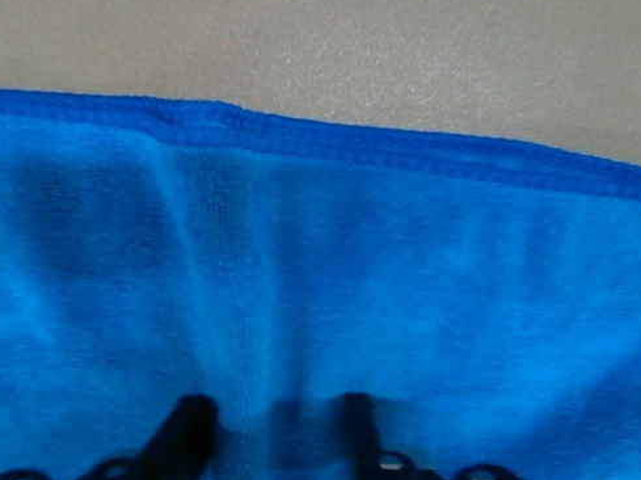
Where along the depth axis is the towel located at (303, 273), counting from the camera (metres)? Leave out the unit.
0.148
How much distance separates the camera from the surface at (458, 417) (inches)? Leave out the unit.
6.1
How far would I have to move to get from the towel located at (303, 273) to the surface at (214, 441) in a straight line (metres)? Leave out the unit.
0.057
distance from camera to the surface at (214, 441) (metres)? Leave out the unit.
0.150
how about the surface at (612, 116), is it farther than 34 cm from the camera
Nope.
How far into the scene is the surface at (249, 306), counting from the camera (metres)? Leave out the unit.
0.144
